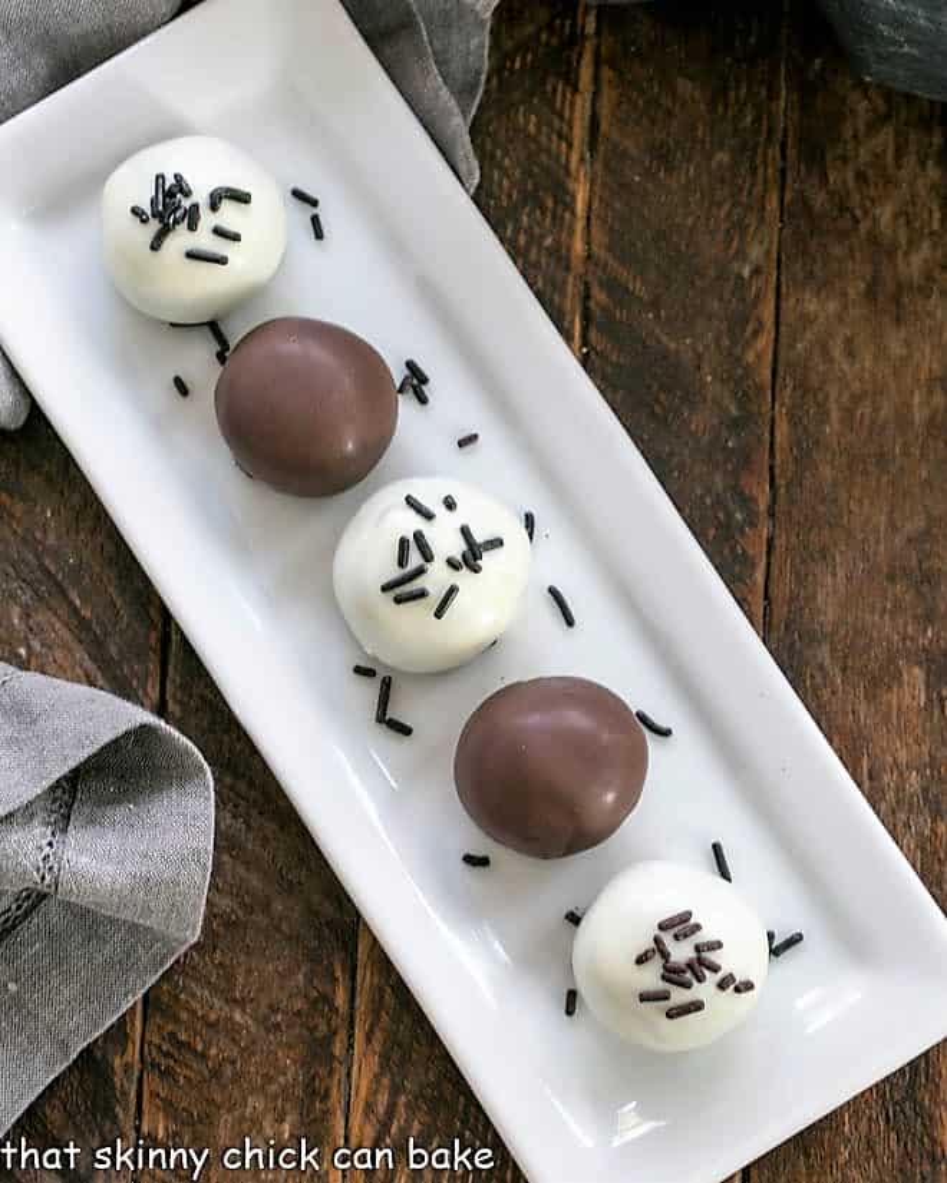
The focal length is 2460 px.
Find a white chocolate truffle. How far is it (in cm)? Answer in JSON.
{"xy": [637, 942], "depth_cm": 44.9}
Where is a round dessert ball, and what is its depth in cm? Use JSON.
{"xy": [431, 574], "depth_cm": 45.7}
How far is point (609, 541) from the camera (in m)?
0.48
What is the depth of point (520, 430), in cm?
48.3
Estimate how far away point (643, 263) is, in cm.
49.7
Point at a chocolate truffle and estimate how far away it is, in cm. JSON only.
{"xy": [551, 766], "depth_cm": 44.7}
